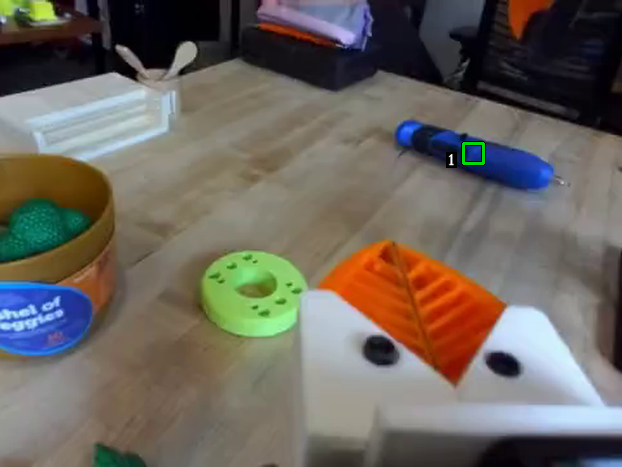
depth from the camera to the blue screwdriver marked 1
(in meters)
0.620
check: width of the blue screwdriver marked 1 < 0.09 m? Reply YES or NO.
YES
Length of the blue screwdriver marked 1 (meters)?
0.212
